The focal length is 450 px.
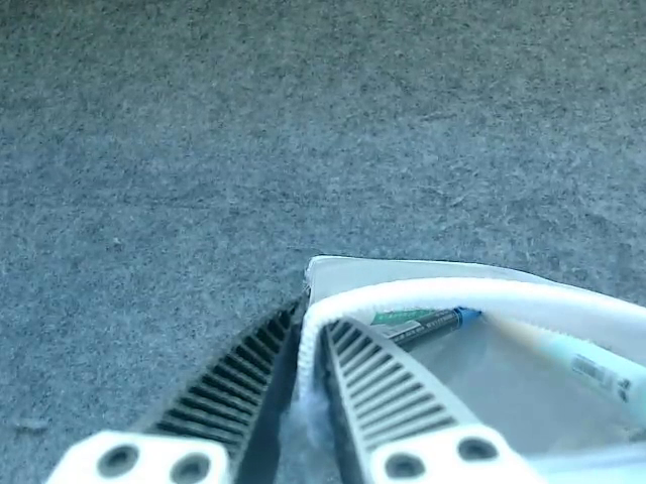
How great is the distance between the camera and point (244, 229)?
0.321 meters

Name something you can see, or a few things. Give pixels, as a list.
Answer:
- blue cap (468, 316)
- pale pen (575, 366)

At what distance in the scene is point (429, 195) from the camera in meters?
0.312

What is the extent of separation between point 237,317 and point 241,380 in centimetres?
21.3

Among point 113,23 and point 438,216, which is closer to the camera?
point 438,216

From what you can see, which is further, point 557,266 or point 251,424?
point 557,266

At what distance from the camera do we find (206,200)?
1.083 ft

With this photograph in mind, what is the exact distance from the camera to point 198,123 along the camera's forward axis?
34.6cm

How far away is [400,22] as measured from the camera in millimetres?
347

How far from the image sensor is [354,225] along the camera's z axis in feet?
1.025

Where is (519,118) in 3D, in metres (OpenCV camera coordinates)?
(0.136, -0.086, 0.318)

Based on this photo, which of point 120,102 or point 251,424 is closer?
point 251,424

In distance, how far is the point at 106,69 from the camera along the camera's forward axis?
368mm

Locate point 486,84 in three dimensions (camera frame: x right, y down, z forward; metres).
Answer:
(0.116, -0.113, 0.327)

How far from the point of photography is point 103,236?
1.093 ft

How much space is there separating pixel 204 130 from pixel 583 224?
272mm

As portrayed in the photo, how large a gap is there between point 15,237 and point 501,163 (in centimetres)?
35.5

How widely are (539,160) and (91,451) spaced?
311mm
